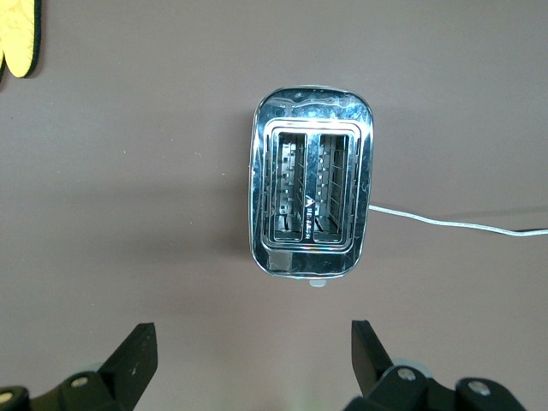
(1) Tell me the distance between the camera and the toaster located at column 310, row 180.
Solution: It's about 417 mm away.
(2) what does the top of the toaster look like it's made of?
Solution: it looks like shiny, polished metal.
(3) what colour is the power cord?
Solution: white
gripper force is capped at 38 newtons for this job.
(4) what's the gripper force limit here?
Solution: the gripper force is limited to 38 newtons.
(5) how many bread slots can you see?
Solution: there are two slots.
